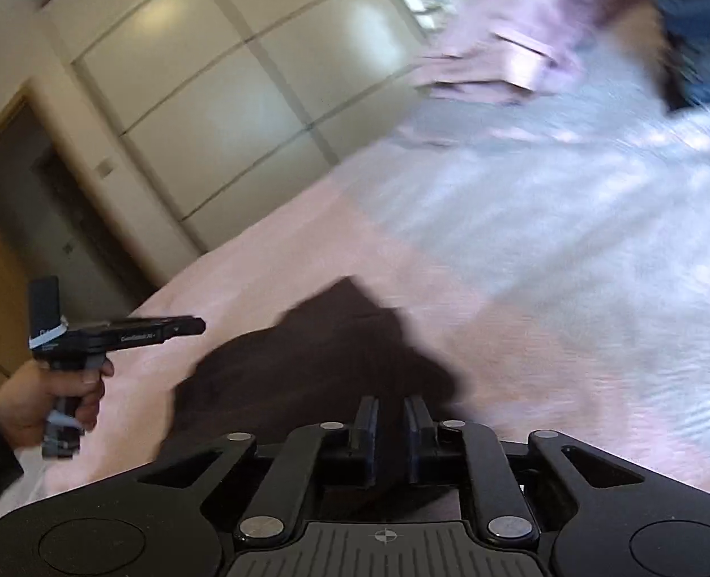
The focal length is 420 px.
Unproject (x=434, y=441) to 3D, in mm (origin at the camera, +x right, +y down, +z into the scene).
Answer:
(19, 36, 94)

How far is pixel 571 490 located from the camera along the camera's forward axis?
6.0 centimetres

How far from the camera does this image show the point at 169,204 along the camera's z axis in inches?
90.01

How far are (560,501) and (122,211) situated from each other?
2685mm

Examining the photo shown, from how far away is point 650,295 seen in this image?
0.743 feet

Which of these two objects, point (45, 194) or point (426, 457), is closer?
point (426, 457)

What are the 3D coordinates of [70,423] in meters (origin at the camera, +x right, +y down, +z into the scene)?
(-0.277, 0.124, 0.322)

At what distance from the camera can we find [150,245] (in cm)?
232.4

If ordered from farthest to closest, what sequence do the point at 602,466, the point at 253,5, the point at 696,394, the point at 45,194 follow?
the point at 45,194 → the point at 253,5 → the point at 696,394 → the point at 602,466

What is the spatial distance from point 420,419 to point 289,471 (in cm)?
4.3

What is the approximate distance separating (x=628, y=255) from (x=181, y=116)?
2427mm

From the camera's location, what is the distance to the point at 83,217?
3.42 m

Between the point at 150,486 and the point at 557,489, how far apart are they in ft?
0.24

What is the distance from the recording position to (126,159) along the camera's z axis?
2.19 meters

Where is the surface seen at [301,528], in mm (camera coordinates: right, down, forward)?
(-9, 38, 59)

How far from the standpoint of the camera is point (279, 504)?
0.206 ft

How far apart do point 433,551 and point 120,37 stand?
2879 millimetres

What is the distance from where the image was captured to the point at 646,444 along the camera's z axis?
0.530 feet

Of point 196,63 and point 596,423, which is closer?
point 596,423

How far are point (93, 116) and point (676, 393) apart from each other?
286.3 cm

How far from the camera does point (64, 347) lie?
31.4 cm

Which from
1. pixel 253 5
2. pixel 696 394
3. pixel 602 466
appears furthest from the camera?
pixel 253 5
